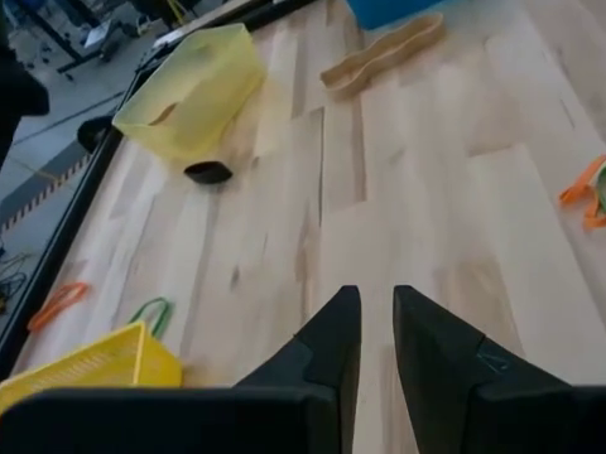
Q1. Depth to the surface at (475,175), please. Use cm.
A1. Approximately 30.5 cm.

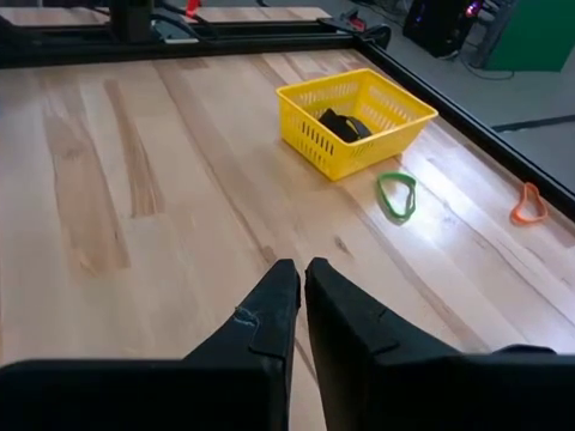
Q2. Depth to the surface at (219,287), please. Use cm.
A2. Approximately 29.5 cm.

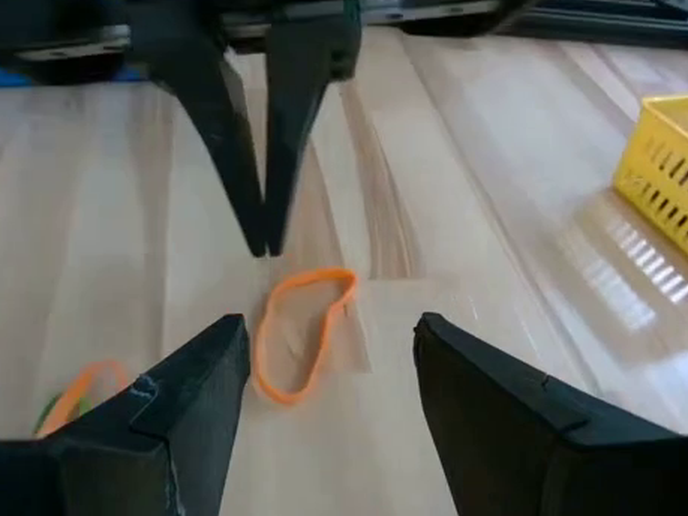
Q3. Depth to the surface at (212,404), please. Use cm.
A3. Approximately 7.3 cm.

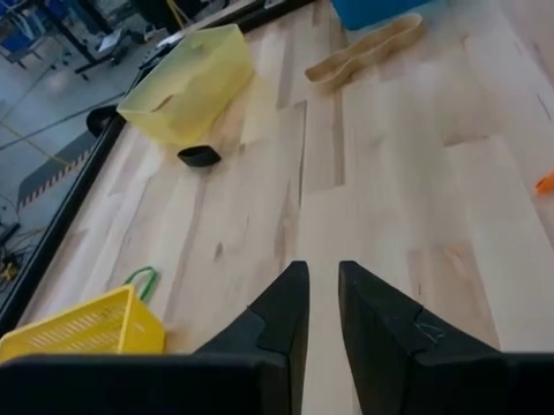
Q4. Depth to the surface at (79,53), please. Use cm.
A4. Approximately 484.5 cm.

